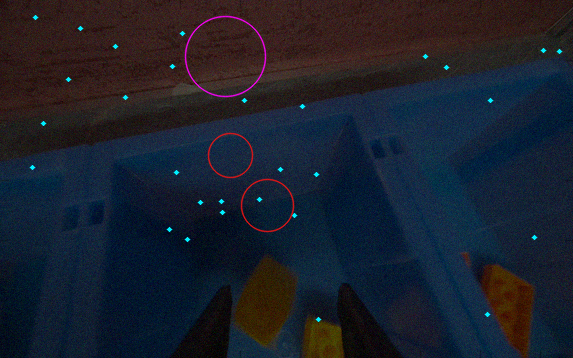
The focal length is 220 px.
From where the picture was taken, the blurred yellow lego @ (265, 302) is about fourteen centimetres away.
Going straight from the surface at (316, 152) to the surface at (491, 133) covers seventeen centimetres.
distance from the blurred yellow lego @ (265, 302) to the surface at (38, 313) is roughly ten centimetres
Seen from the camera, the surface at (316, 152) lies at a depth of fifteen centimetres.
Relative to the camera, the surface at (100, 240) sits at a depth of ten centimetres.
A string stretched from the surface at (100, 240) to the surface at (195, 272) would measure eleven centimetres.
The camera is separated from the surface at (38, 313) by eight centimetres.
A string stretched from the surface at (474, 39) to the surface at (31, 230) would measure fifty-seven centimetres.
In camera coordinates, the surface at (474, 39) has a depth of thirty-five centimetres.
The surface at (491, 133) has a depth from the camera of nineteen centimetres.
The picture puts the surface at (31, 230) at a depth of fifteen centimetres.
